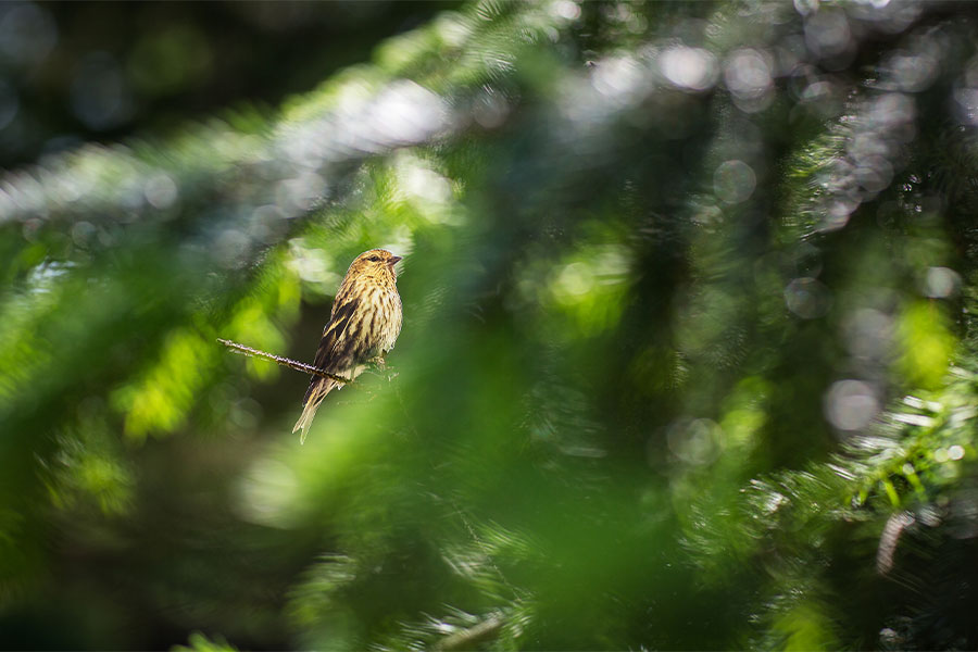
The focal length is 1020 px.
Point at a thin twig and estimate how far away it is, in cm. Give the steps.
Pixel: (284, 362)
Edges: (217, 340), (351, 383)
Size in the image = √((351 − 217)² + (383 − 340)²) = 141 px
Real size ≈ 8.4 cm
Distance = focal length × real size / size in the image = 1020 × 8.4 / 141 = 60.8 cm
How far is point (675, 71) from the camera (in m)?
0.727
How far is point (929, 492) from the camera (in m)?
0.606
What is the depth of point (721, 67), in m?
0.726
